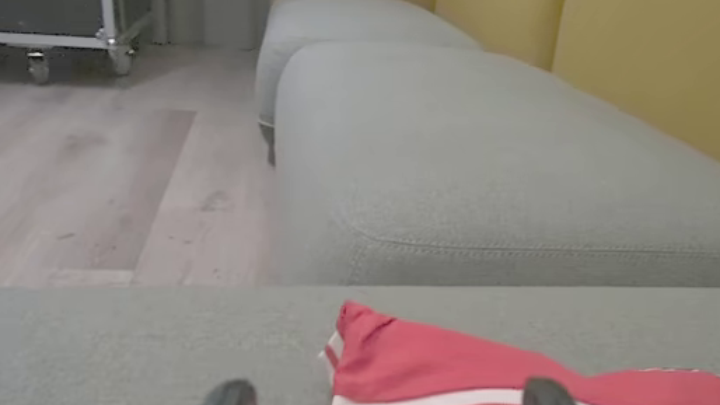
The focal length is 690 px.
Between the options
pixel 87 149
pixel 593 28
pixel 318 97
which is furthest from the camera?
pixel 87 149

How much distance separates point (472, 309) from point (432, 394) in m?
0.143

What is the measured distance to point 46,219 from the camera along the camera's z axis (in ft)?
4.577

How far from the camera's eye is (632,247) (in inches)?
24.18

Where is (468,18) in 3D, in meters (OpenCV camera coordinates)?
(0.341, -0.560, 2.272)

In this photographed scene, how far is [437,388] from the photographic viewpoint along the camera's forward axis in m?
0.247

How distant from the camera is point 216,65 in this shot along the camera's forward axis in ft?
10.222

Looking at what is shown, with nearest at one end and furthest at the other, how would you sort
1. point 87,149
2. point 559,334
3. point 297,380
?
point 297,380 < point 559,334 < point 87,149

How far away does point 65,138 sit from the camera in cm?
193.6

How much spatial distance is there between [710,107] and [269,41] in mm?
1122

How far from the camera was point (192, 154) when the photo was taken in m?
1.901

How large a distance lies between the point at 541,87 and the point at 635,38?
240 millimetres

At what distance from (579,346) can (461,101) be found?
657 millimetres

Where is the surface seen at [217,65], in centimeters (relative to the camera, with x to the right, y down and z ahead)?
(-60.4, -57.1, 312.3)

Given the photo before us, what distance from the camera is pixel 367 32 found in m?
1.755

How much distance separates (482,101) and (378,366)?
2.485 ft

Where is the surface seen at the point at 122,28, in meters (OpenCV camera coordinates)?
(-0.820, -0.589, 2.559)

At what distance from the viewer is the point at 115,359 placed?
1.003 ft

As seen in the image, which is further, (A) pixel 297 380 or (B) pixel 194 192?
(B) pixel 194 192

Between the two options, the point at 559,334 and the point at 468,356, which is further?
the point at 559,334

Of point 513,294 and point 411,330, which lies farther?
point 513,294

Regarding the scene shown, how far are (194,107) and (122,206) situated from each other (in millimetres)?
930

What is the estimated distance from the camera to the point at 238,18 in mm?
3550
